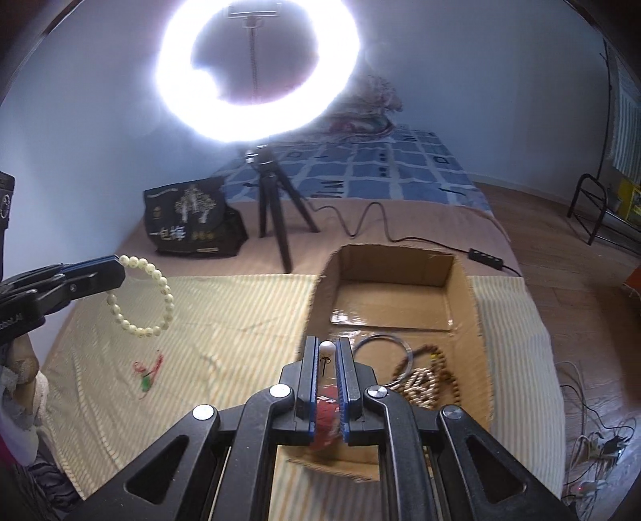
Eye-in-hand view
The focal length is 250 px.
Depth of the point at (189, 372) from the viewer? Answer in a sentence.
The camera sees the point at (189, 372) at a depth of 276 mm.
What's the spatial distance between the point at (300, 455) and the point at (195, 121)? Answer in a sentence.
As the crow flies, the point at (300, 455) to the point at (195, 121) is 426 mm.
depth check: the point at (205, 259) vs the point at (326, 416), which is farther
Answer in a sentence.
Between the point at (326, 416) and the point at (205, 259), the one that lies farther from the camera is the point at (205, 259).
